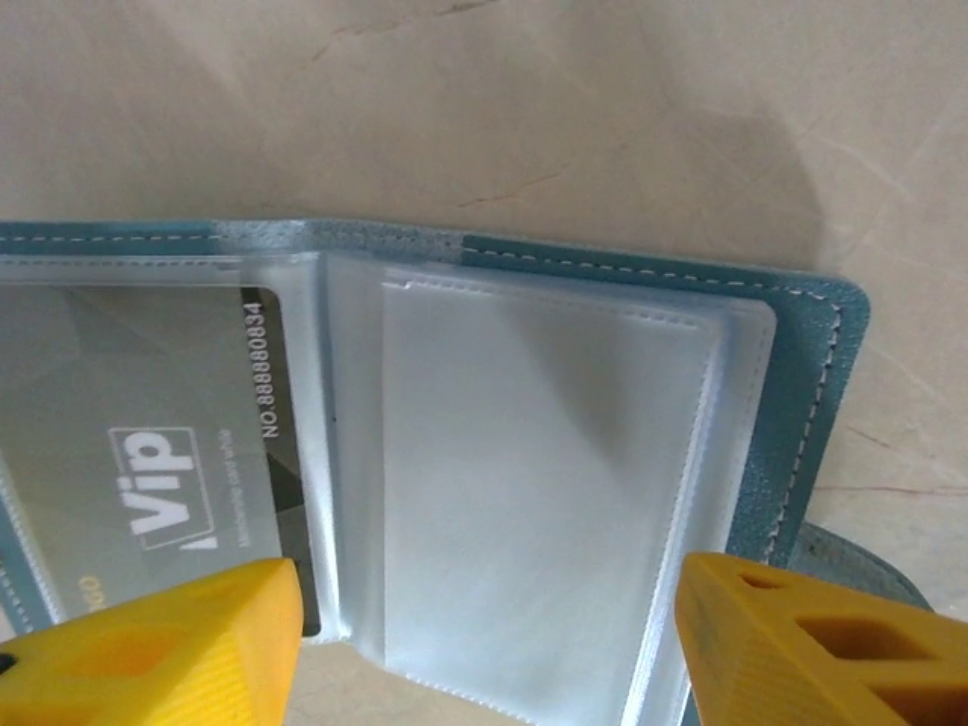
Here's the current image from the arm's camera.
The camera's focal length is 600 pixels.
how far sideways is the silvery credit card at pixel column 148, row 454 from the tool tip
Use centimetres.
6.4 centimeters to the left
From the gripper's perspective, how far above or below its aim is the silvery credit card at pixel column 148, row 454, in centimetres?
0.7 centimeters up
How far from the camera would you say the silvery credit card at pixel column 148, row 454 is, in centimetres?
11.3 centimeters
